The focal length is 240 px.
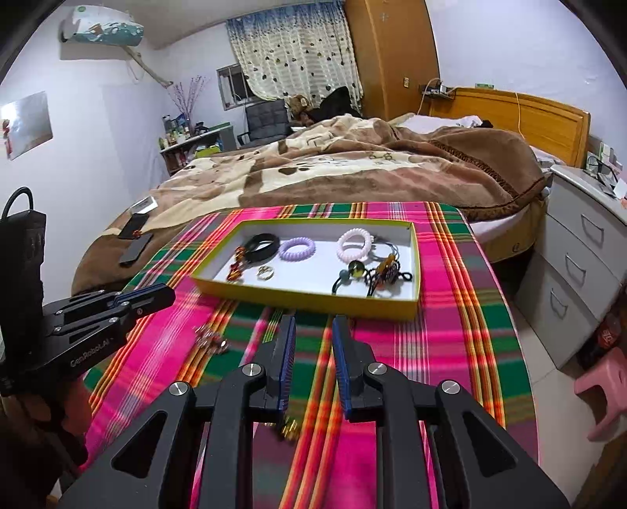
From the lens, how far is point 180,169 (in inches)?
86.97

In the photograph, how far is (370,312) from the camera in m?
0.235

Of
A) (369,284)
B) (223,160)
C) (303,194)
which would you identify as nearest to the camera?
(369,284)

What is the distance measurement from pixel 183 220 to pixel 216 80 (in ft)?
7.888

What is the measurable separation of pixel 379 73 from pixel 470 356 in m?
2.136

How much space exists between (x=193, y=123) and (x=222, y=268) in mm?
2760

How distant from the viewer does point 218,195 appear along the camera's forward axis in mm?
814

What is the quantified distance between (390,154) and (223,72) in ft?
7.925

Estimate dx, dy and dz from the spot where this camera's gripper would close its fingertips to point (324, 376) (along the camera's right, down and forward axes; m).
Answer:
(0.010, 0.065, 0.070)

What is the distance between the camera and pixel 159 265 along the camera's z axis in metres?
0.398

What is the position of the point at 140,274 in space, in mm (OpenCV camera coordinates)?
(-335, 23, 386)

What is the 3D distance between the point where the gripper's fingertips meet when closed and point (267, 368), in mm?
52

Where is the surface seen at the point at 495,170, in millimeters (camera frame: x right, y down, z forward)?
(614, -307, 590)

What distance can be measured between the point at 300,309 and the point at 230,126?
105.39 inches

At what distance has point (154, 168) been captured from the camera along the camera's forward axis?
1.933 metres

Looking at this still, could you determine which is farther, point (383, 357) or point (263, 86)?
point (263, 86)

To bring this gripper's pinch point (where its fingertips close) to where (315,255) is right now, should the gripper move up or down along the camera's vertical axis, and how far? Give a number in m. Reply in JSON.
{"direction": "up", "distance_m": 0.047}

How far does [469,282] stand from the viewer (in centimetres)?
25.2

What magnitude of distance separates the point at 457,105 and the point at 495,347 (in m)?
1.845

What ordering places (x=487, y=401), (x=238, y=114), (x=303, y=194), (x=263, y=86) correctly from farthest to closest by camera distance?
(x=238, y=114)
(x=263, y=86)
(x=303, y=194)
(x=487, y=401)

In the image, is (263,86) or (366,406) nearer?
(366,406)

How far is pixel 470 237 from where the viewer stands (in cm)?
32.0

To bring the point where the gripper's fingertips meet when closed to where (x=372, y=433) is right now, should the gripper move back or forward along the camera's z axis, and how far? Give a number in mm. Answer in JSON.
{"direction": "forward", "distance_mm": 20}

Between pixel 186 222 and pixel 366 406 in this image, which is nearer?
pixel 366 406

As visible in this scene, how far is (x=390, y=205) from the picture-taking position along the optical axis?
440 millimetres

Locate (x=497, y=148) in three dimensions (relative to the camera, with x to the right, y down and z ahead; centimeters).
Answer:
(64.4, -39.5, 58.0)

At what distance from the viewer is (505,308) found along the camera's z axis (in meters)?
0.208
